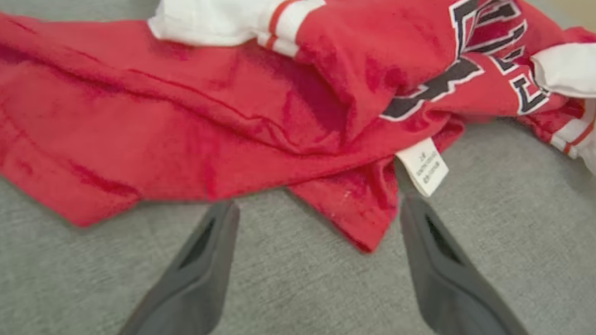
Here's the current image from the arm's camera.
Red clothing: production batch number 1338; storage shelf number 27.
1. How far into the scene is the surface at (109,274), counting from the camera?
~5.2 inches.
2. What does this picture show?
It shows a rumpled red and white piece of clothing lying on a grey surface in front of two dark gripper fingers.
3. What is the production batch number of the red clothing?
1338
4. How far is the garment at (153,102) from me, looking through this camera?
~6.3 inches.
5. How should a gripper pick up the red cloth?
Pinch a raised fold and lift gently.
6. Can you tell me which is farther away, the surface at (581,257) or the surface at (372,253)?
The surface at (581,257).
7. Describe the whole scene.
A crumpled red piece of clothing with white parts and dark, white-edged lettering lies on a plain grey surface. A small white label sticks out from under it. Two dark gripper fingers reach in from the bottom of the view.
